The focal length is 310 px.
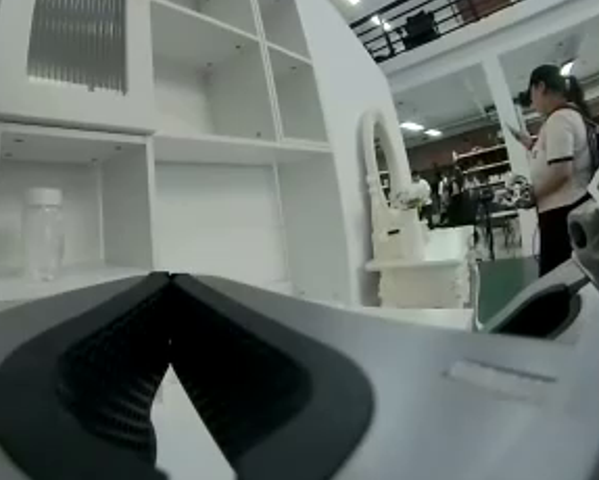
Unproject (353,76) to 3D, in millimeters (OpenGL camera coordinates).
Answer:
(409, 1010, -1950)

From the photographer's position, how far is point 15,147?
0.35 m

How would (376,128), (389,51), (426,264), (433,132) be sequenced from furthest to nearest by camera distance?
1. (433,132)
2. (389,51)
3. (376,128)
4. (426,264)

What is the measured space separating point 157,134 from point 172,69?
1.386 feet

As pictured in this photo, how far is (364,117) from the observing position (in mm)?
1856

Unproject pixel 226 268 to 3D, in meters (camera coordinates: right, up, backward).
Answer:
(-0.208, -0.088, -0.953)

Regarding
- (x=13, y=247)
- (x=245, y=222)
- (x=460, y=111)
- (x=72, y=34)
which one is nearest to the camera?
(x=72, y=34)

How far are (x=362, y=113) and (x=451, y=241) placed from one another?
0.89m

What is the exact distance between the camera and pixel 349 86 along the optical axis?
1.85 meters

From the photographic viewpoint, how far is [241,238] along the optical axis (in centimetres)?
100.4

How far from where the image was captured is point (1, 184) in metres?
0.42

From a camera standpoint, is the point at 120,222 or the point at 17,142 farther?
the point at 120,222

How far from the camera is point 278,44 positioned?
1013 millimetres

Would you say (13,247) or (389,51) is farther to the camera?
(389,51)

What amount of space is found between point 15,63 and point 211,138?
39.8 centimetres

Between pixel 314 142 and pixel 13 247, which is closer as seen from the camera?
pixel 13 247

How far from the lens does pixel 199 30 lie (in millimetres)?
628

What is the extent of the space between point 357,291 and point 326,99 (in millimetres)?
950

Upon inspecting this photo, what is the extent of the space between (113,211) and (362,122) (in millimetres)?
1628

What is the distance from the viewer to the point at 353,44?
209.0cm

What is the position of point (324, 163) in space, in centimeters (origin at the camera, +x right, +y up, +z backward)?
(8.7, 24.0, -105.3)

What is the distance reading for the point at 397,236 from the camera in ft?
5.73

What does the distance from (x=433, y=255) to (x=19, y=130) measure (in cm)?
166.4
